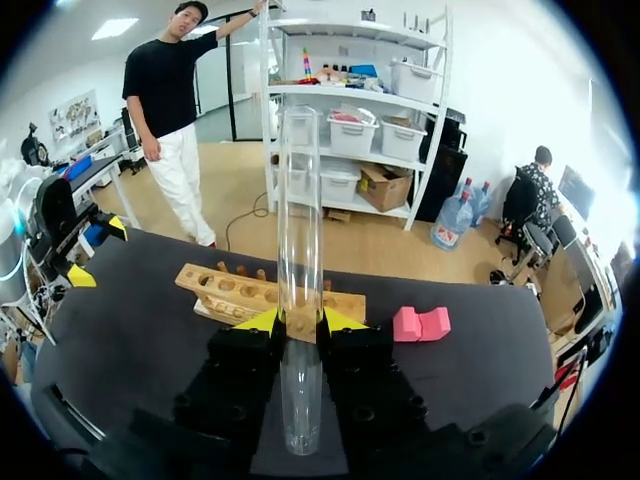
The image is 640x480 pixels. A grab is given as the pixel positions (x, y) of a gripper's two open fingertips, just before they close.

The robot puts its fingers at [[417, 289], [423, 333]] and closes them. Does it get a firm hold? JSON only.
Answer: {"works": false, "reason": "finger_hits_object"}

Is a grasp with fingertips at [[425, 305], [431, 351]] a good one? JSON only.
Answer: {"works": true}

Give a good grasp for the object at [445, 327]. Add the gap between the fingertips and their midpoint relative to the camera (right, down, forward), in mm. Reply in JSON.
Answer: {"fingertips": [[418, 305], [422, 353]], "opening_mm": 85, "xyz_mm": [176, 148, 268]}

